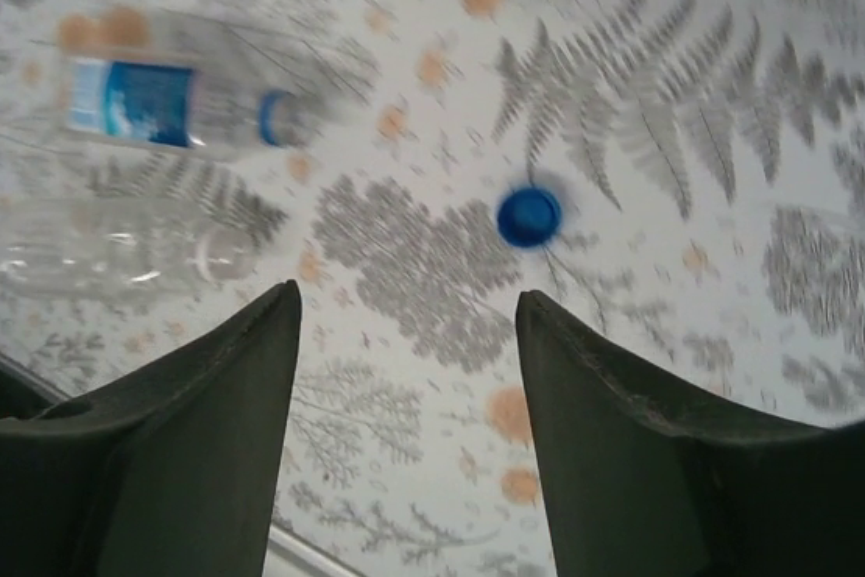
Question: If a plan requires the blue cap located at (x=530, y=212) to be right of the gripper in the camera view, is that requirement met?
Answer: Yes

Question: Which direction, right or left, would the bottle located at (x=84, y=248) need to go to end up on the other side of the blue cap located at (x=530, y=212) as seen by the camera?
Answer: Right

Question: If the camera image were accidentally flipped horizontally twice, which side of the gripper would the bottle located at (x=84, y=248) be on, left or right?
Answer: Left

